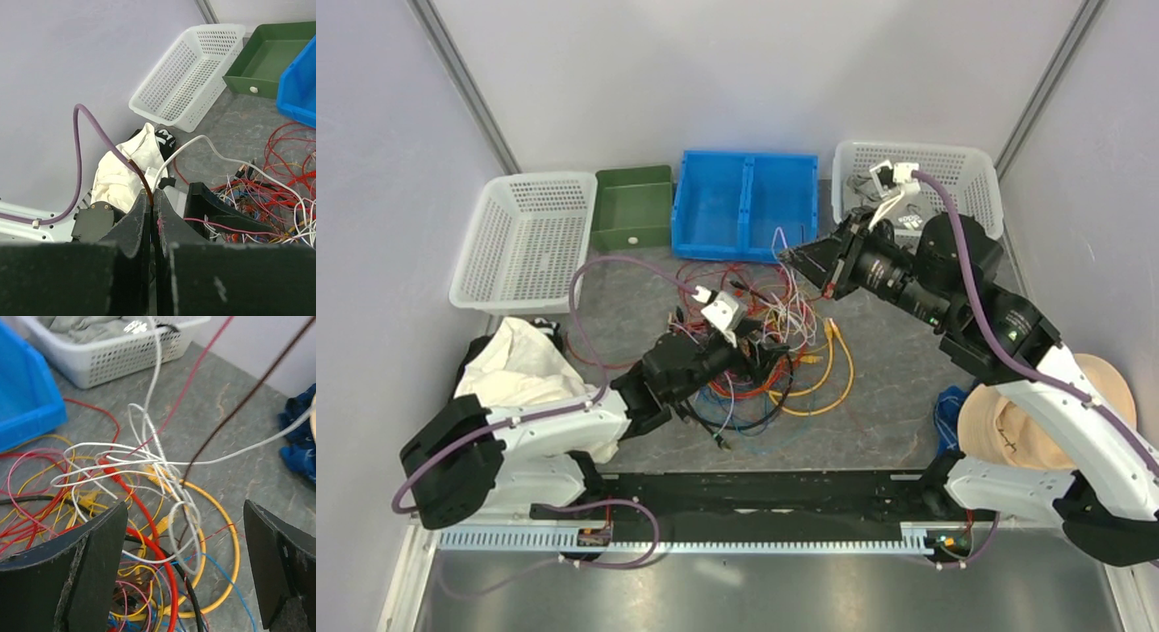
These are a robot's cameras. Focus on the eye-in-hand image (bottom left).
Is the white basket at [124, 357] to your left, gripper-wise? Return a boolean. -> true
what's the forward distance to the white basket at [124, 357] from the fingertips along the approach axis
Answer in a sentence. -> The forward distance from the fingertips along the approach axis to the white basket at [124, 357] is 0.39 m.
